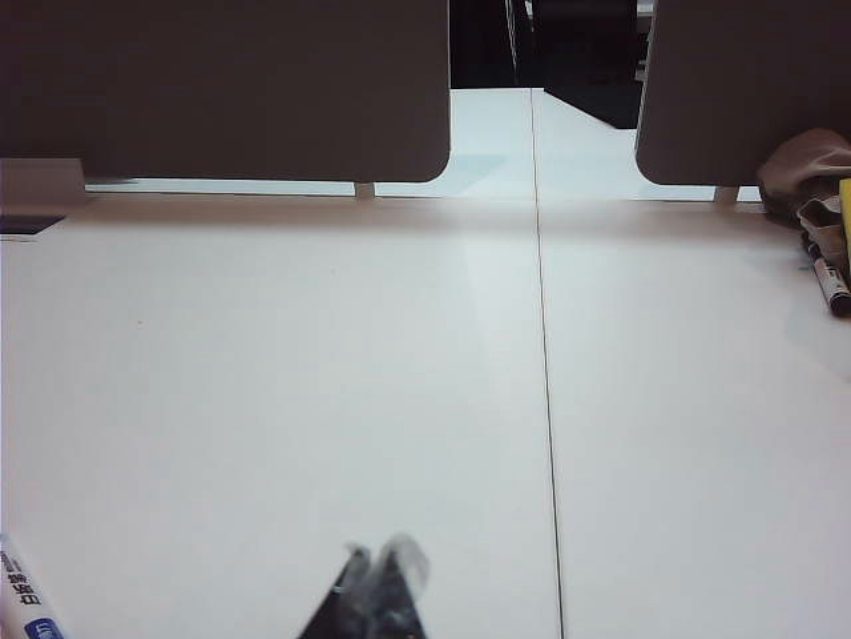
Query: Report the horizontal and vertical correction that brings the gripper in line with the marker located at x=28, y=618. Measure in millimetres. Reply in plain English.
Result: Jog 161 millimetres left and 155 millimetres down.
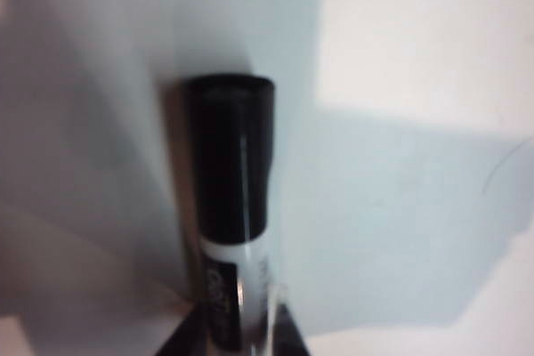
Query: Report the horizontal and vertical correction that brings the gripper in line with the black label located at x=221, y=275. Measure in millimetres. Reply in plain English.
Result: Jog 3 millimetres left and 15 millimetres up.
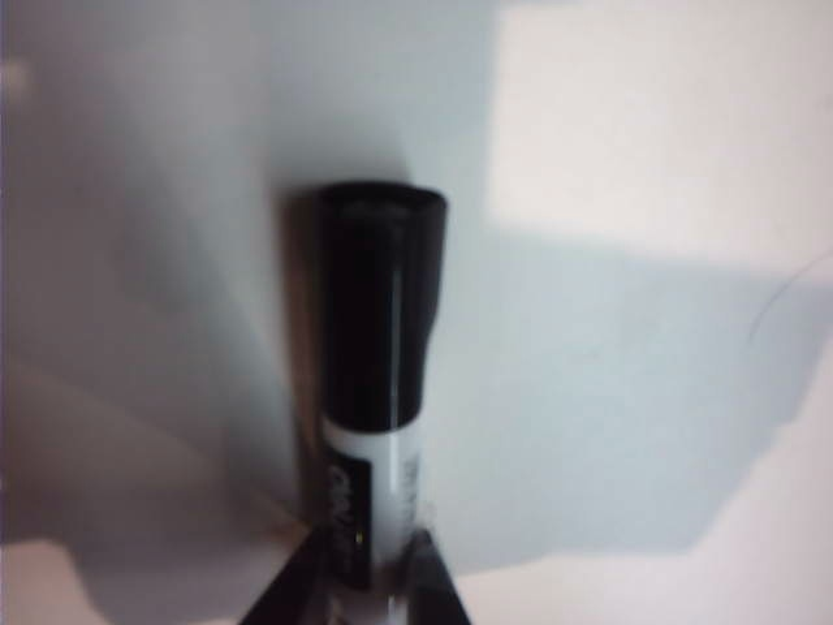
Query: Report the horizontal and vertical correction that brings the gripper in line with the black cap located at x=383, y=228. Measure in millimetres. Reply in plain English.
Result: Jog 4 millimetres right and 55 millimetres up.
